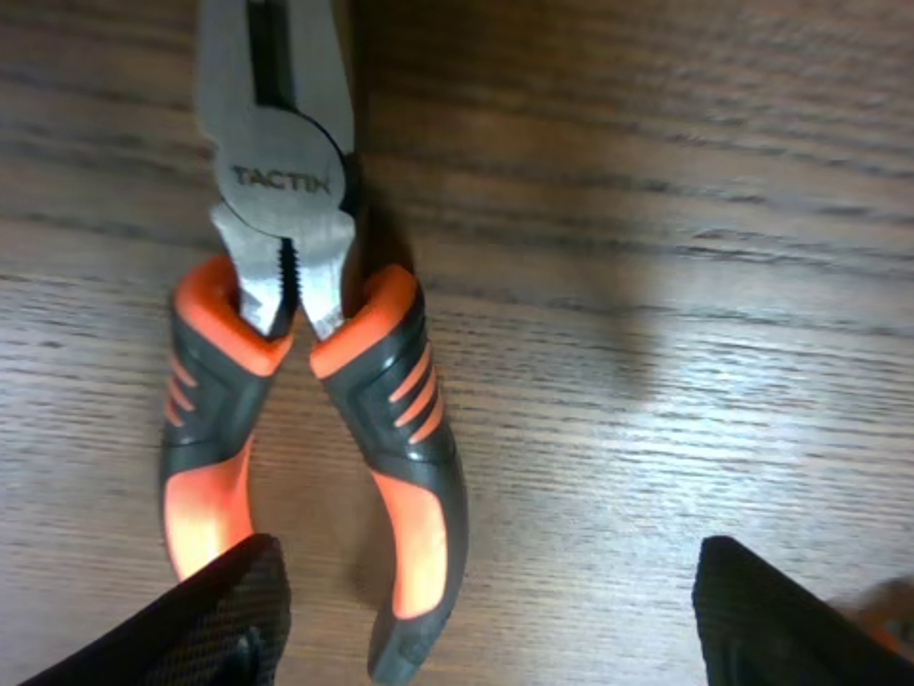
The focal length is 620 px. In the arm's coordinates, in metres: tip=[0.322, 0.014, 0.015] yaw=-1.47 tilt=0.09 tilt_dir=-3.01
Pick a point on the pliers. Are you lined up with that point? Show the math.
Pliers: pixel (275, 103)
Spot straight below the gripper: (487, 459)
Error right in the image ~ -0.025 m
Error up in the image ~ 0.066 m
Image right, in the arm's axes = (cos(yaw), sin(yaw)) = (cos(-1.47), sin(-1.47)) = (0.101, -0.995)
Image up, in the arm's axes = (-sin(yaw), cos(yaw)) = (0.995, 0.101)
Move = error right * image right + error up * image up = -0.025 * (0.101, -0.995) + 0.066 * (0.995, 0.101) = (0.063, 0.032) m
New position = tip + move = (0.322, 0.014) + (0.063, 0.032) = (0.385, 0.046) m
Length of the move = sqrt(0.063**2 + 0.032**2) = 0.071 m
Lined up (within 0.02 m)? 0.071 >= 0.02, so no
